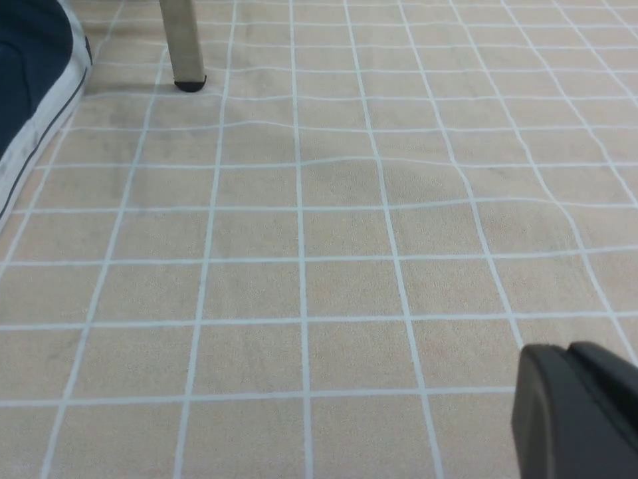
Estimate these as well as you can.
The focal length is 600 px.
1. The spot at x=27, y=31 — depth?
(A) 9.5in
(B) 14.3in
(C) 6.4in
(B)
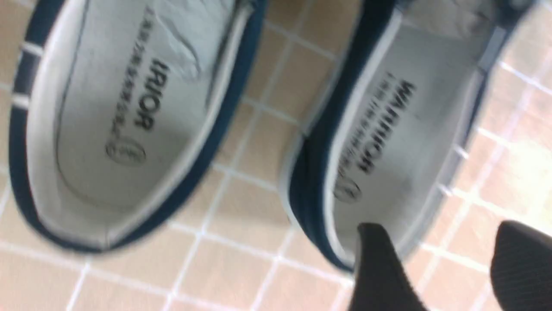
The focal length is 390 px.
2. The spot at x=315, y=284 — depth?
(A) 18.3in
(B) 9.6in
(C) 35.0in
(B)
